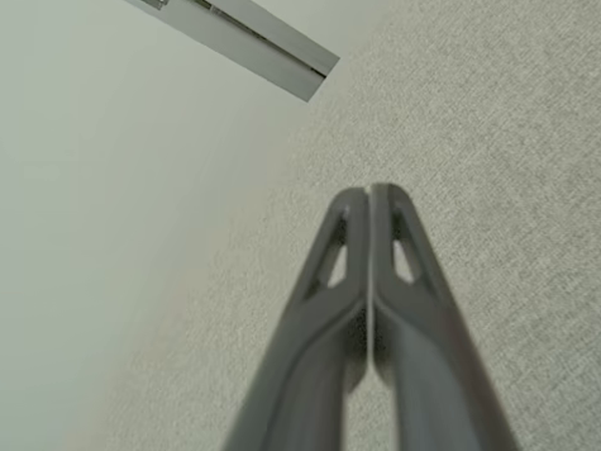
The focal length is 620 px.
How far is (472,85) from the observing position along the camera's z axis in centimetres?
27.9

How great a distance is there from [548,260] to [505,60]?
10.3 cm

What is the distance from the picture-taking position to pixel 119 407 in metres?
0.52

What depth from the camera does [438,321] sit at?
0.252ft

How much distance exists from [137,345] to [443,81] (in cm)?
36.4

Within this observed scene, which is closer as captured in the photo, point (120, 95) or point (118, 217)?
point (120, 95)

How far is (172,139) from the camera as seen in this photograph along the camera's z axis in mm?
836

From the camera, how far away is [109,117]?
0.81 metres

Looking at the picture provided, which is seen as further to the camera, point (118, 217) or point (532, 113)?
point (118, 217)

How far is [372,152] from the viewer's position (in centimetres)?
32.8

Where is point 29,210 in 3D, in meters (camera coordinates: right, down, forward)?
(-0.374, -0.022, 0.891)

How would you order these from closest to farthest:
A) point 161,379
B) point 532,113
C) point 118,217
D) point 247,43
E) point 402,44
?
point 532,113
point 402,44
point 161,379
point 247,43
point 118,217

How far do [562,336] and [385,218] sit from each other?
0.12 m

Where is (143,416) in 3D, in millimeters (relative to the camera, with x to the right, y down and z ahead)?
(-108, 130, 455)

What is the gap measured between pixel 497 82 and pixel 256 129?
59.6 centimetres

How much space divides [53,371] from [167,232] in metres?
0.36

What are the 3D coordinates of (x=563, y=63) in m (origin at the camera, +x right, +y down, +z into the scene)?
(0.103, -0.063, 0.233)

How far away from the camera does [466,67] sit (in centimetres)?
28.9

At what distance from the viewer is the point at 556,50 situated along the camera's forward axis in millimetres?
240

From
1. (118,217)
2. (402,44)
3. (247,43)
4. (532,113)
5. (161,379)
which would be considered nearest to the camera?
(532,113)

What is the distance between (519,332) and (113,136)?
713 mm

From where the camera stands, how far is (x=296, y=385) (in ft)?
0.23
